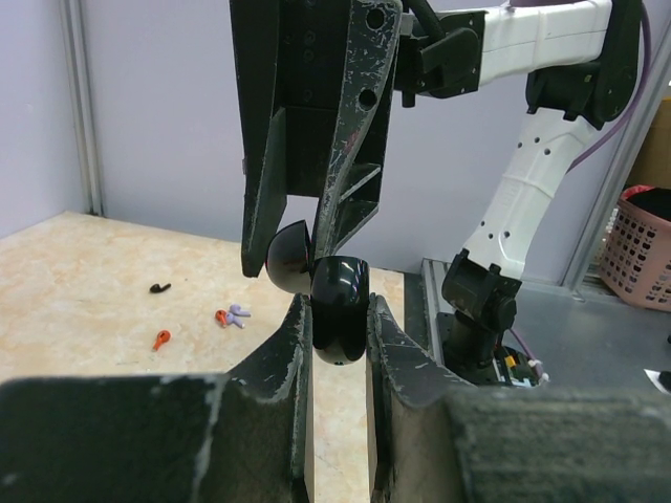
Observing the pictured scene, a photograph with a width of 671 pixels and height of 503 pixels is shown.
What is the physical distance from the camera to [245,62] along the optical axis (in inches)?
6.89

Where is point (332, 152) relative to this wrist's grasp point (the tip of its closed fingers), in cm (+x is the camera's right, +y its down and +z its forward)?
(-0.4, -6.1, 2.2)

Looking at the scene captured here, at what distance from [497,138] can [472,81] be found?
479 mm

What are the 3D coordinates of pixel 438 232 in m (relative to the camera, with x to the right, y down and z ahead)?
(0.197, -0.040, 0.827)

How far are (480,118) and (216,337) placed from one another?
578 mm

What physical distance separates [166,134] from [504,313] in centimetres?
71.5

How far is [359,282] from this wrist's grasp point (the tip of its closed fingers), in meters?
0.02

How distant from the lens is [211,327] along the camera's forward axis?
56.2cm

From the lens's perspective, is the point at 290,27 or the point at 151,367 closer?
the point at 290,27

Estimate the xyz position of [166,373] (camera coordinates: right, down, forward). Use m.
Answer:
(-0.202, 0.141, 0.471)

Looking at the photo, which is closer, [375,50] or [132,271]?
[375,50]

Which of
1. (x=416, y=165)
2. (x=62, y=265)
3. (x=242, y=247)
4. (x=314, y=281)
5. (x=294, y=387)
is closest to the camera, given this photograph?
(x=294, y=387)

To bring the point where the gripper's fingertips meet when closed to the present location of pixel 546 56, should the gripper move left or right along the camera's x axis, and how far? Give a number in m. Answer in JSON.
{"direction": "right", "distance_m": 0.185}

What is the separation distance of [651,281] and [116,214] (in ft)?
3.60

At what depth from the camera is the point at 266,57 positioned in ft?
0.57

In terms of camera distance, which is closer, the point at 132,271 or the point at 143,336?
the point at 143,336

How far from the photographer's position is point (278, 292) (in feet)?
2.19

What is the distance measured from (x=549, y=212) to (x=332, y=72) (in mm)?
717

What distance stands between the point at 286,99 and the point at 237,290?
499 millimetres

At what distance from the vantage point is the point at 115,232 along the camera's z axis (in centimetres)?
78.4

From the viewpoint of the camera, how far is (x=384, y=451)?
0.06 m

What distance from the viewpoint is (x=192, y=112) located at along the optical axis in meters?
0.80

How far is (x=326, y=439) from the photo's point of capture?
42.2cm

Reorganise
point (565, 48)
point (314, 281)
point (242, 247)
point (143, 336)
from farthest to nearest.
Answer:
point (143, 336), point (565, 48), point (242, 247), point (314, 281)

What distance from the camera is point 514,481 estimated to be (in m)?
0.03

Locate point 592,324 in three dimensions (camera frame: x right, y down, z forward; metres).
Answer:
(0.437, 0.125, 0.705)

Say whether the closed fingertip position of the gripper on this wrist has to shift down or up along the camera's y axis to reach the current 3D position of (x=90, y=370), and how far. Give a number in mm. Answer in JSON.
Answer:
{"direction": "down", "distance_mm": 115}
